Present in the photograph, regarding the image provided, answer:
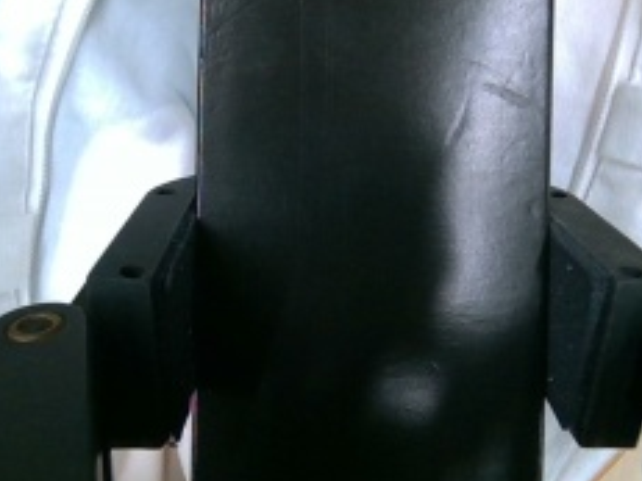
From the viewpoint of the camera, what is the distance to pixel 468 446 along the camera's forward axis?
0.077 m

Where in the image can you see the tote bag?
(90, 56)

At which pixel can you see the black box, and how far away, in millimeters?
(373, 168), 75 millimeters

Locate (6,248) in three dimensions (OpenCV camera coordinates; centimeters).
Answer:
(-9.9, 0.3, 18.9)

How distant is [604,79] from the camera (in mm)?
184

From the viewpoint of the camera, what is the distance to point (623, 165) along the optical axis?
0.182m

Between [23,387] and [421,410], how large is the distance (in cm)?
4.6

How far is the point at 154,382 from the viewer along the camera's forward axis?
73 mm

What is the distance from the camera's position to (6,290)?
19.1 cm

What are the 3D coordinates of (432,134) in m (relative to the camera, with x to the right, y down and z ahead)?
(0.014, -0.013, 0.075)

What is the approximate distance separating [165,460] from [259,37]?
20.0 centimetres

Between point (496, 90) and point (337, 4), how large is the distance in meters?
0.023

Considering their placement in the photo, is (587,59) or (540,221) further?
(587,59)

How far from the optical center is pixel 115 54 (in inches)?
7.69

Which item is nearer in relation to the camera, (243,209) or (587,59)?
(243,209)

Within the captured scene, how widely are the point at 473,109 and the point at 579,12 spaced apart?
5.50 inches

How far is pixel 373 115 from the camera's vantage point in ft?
0.245

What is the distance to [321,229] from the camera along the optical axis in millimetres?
77
